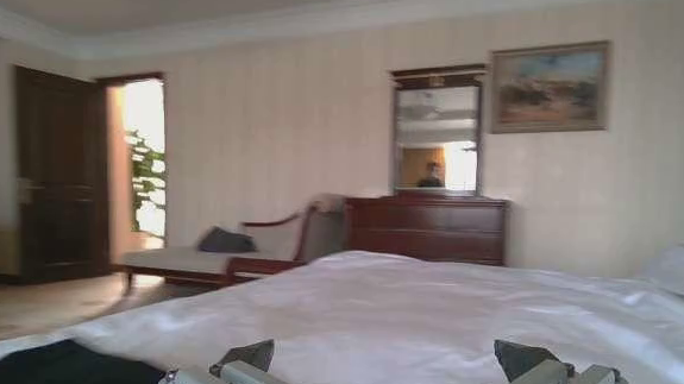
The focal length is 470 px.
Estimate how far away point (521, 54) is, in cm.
338.6
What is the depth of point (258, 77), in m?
4.166
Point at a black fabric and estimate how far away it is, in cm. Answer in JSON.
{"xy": [219, 239], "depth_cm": 401.1}
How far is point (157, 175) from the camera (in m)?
5.038
